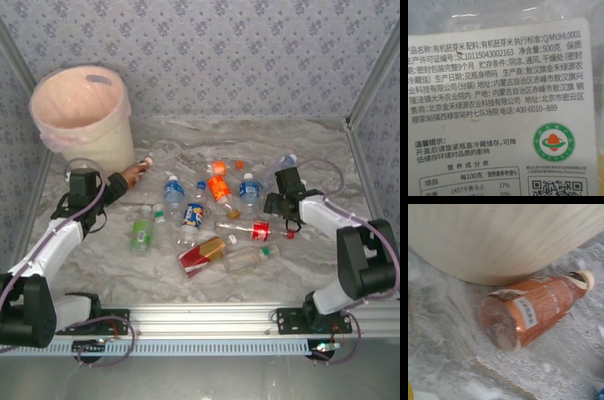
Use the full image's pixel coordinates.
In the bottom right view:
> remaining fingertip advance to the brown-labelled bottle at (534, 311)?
about 9.7 centimeters
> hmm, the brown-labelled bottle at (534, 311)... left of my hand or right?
right
